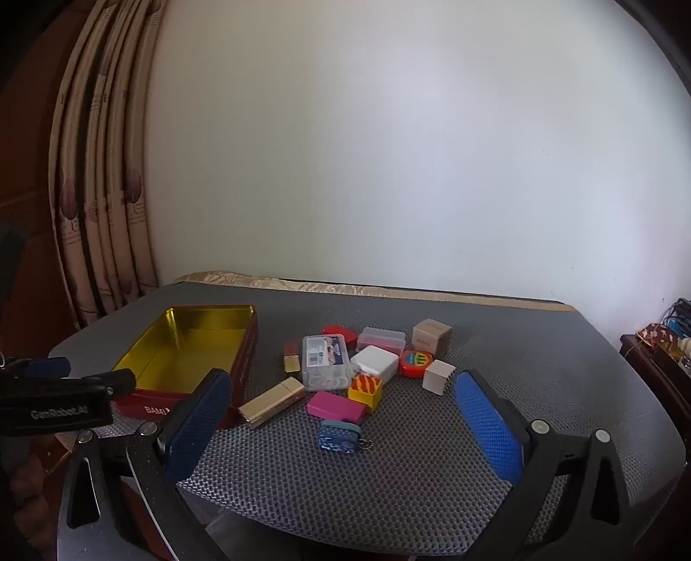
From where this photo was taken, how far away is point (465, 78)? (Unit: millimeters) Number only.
408
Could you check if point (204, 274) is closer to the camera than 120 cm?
yes
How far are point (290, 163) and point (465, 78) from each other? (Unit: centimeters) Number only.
47.5
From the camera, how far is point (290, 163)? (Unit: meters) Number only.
0.587
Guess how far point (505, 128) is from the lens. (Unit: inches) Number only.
16.9
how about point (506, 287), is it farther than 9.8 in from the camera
yes
